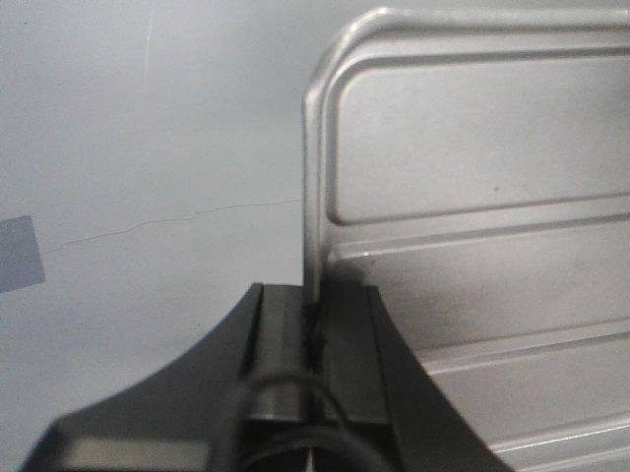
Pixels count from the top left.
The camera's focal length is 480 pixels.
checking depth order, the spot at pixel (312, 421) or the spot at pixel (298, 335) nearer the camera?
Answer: the spot at pixel (312, 421)
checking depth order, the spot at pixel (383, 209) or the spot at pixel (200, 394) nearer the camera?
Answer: the spot at pixel (200, 394)
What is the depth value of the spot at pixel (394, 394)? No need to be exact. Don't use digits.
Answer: eight centimetres
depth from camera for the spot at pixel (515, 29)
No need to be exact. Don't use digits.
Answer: eleven centimetres
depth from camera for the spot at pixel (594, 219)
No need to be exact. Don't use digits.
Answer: thirteen centimetres
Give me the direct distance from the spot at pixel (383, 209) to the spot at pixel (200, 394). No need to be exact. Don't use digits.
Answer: seven centimetres
